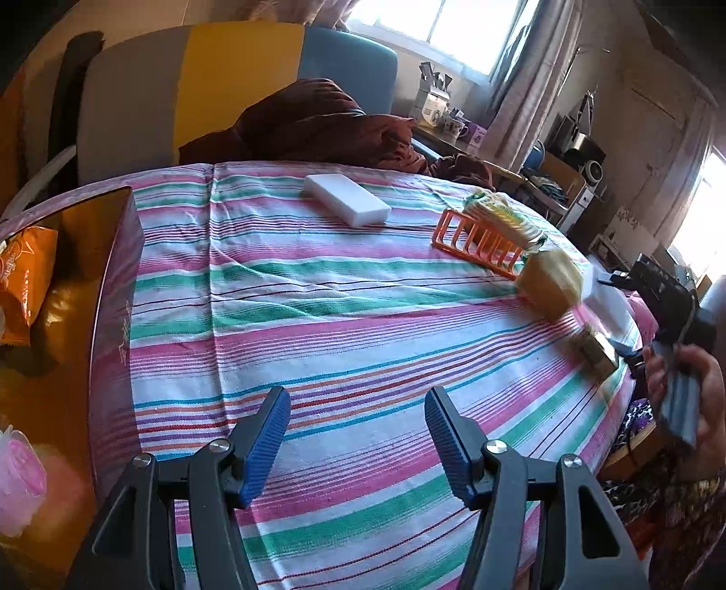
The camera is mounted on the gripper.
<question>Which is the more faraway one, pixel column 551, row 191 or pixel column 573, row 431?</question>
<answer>pixel column 551, row 191</answer>
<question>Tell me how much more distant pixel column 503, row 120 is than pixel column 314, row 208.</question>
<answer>863mm</answer>
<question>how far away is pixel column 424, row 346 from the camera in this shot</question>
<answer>198mm</answer>
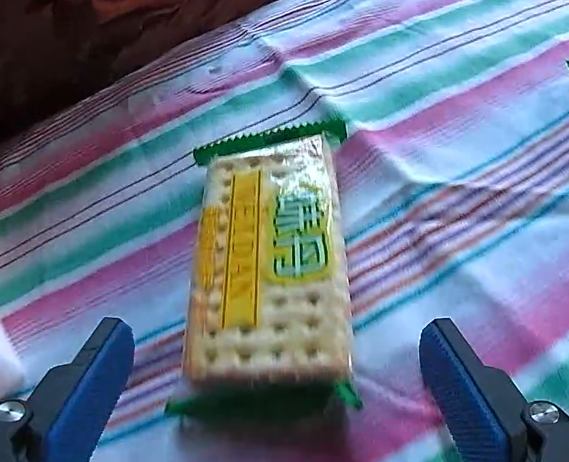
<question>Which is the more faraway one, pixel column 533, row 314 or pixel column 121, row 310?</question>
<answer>pixel column 121, row 310</answer>
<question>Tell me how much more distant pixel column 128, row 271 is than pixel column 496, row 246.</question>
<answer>27mm</answer>
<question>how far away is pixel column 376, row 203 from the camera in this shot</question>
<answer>152mm</answer>
